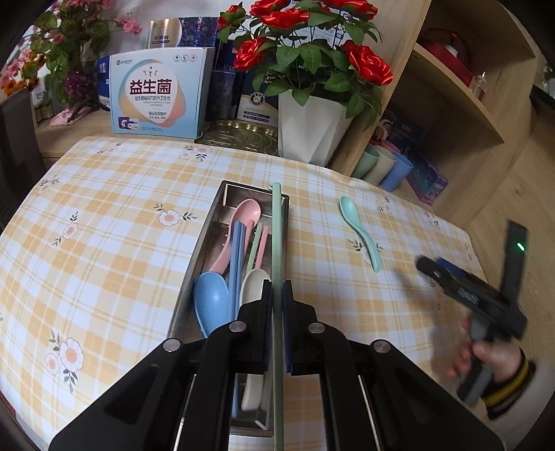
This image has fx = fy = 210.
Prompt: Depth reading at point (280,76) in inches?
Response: 11.9 inches.

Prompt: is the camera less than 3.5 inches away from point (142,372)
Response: Yes.

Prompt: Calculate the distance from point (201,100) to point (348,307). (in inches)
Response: 19.9 inches.

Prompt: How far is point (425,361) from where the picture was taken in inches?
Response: 8.4 inches.

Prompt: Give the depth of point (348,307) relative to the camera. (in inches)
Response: 9.9 inches.

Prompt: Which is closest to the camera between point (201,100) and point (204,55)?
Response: Point (204,55).

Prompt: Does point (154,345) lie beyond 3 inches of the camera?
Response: Yes.

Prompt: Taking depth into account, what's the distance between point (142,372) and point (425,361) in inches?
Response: 13.6 inches.

